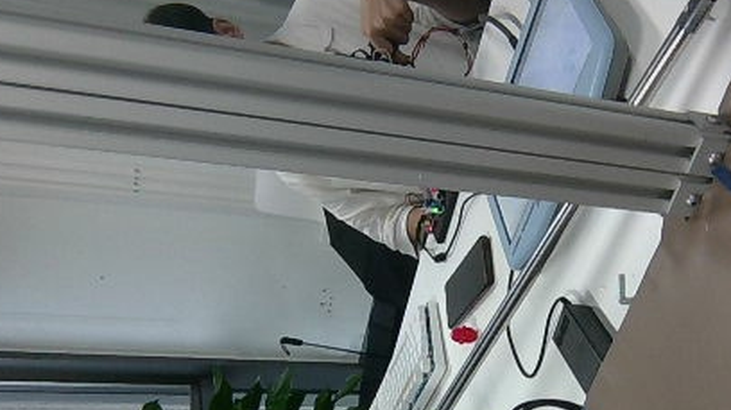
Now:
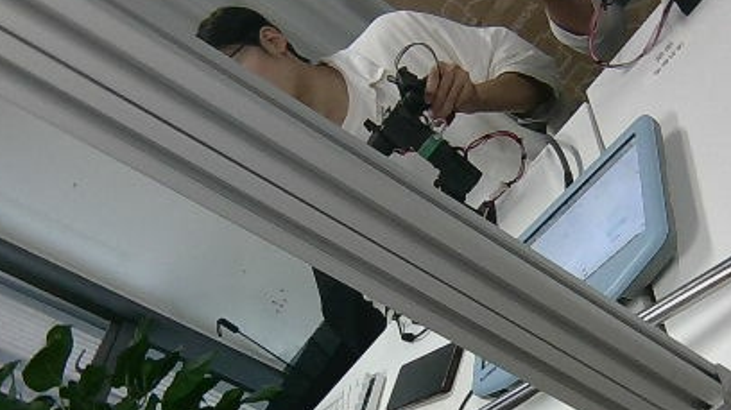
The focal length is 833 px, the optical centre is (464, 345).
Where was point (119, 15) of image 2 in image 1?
[50, 26]
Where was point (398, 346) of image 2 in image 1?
[435, 270]
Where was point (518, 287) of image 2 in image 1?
[477, 112]
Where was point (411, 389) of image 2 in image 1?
[461, 299]
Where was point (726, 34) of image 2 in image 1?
out of view
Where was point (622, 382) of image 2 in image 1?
[606, 159]
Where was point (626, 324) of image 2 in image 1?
[586, 106]
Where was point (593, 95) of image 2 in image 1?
out of view
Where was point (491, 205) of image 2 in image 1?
hidden
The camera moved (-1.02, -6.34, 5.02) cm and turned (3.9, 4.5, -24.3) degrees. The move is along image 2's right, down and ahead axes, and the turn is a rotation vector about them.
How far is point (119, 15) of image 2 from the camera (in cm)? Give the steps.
In image 1: (50, 26)
Lens distortion: small
Without the rotation = (50, 26) rotated by (-3.9, -4.5, 24.3) degrees = (141, -77)
Parallax in y = -77 - 15 = -92 px
Pixels from centre = -77 - 345 = -422 px
Depth = (focal length * move down - pixels from centre * move ahead) / parallax = (833 * (-6.34) - (-422) * 5.02) / (-92) = (-5281.22 - (-2118.44)) / (-92) = -3162.78 / (-92) = 34.4 cm
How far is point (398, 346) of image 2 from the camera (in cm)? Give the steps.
In image 1: (435, 270)
Lens distortion: small
Without the rotation = (435, 270) rotated by (-3.9, -4.5, 24.3) degrees = (393, 306)
Parallax in y = 306 - 346 = -40 px
Pixels from centre = 306 - 345 = -39 px
Depth = (focal length * move down - pixels from centre * move ahead) / parallax = (833 * (-6.34) - (-39) * 5.02) / (-40) = (-5281.22 - (-195.78)) / (-40) = -5085.44 / (-40) = 127.1 cm
